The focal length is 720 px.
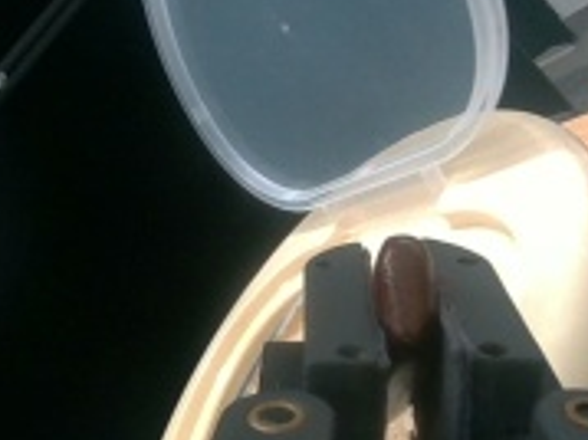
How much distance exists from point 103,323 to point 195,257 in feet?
0.64

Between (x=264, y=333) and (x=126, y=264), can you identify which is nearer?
(x=264, y=333)

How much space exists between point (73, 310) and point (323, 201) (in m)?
0.97

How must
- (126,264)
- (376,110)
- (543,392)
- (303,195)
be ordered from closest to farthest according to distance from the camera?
(543,392), (376,110), (303,195), (126,264)

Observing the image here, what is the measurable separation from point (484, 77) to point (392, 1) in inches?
1.33

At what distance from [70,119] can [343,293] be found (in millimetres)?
1180

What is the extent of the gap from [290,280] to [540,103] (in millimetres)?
1624

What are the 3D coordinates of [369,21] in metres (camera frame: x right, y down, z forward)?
(0.022, -0.056, 0.206)

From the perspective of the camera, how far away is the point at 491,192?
19.1 cm

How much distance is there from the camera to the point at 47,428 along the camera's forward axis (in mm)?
1114

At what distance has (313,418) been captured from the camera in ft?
0.23

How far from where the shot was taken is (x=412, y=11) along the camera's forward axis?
19.0cm

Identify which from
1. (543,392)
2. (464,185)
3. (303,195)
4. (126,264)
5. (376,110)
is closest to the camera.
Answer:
(543,392)

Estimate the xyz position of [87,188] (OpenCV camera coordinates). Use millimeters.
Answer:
(-339, -50, 1194)

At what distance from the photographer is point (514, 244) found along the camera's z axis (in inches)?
6.87

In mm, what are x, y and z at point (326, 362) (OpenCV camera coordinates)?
(4, 16, 78)

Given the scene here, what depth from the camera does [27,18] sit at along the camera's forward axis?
120.6cm

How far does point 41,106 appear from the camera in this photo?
3.883 feet

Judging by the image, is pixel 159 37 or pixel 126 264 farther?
pixel 126 264

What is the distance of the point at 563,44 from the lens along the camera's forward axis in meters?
1.88

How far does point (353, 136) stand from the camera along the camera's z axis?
24.4 centimetres

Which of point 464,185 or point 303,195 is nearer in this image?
point 464,185

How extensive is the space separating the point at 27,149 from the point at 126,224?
0.19 metres
